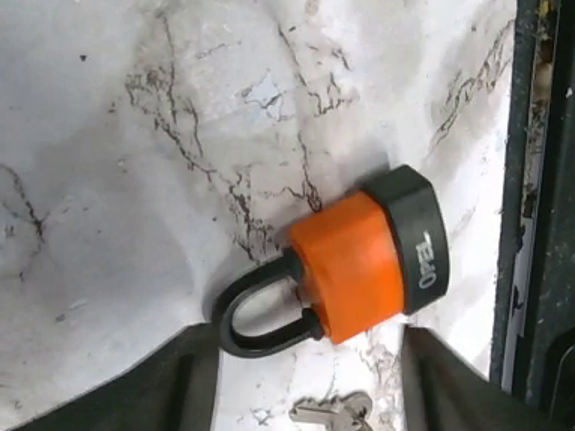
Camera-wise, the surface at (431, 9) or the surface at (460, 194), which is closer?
the surface at (431, 9)
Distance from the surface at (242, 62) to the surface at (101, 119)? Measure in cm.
around 3.5 centimetres
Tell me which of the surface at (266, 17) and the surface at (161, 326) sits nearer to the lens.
the surface at (266, 17)
